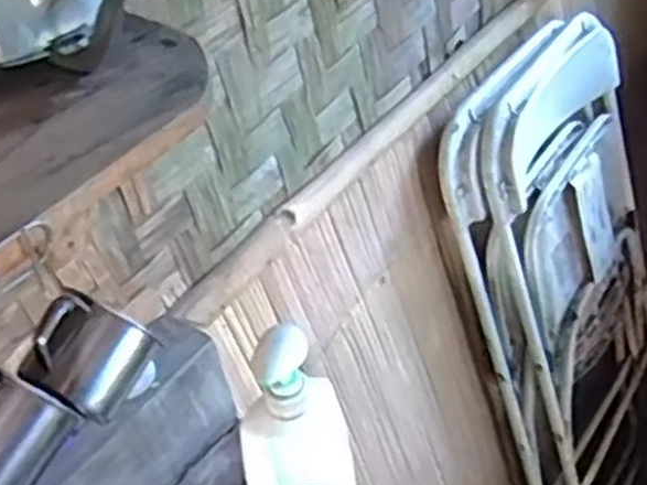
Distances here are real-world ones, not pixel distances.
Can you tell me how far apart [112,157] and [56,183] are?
39 millimetres

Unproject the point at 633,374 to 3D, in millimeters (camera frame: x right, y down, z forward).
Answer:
(631, 267, 1700)

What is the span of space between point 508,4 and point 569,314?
503 mm

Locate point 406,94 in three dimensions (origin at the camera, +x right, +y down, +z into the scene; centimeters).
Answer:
(11.3, -20.1, 113.4)

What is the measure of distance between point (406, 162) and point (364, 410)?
0.339 metres

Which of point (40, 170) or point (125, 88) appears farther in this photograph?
point (125, 88)

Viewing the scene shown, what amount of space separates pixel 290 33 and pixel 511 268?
1.701 ft

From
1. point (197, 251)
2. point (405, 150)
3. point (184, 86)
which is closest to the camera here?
point (184, 86)

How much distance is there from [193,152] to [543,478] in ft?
3.050

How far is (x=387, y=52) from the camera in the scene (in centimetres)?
107.8

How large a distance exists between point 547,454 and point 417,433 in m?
0.318

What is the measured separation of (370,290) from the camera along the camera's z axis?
1.118m

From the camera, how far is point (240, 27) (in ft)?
2.822

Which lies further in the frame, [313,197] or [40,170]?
[313,197]

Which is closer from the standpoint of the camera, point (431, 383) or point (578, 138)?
point (431, 383)

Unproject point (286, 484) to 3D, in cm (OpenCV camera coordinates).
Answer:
(-2.9, 19.1, 67.9)

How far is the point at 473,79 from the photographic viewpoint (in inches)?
49.09

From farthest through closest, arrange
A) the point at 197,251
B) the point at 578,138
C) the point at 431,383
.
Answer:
the point at 578,138
the point at 431,383
the point at 197,251

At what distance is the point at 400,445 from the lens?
1213 mm

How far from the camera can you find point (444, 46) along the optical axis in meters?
1.186

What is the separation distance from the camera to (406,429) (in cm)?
122.1

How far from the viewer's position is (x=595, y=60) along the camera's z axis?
1352 millimetres

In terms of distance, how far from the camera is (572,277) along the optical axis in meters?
1.348
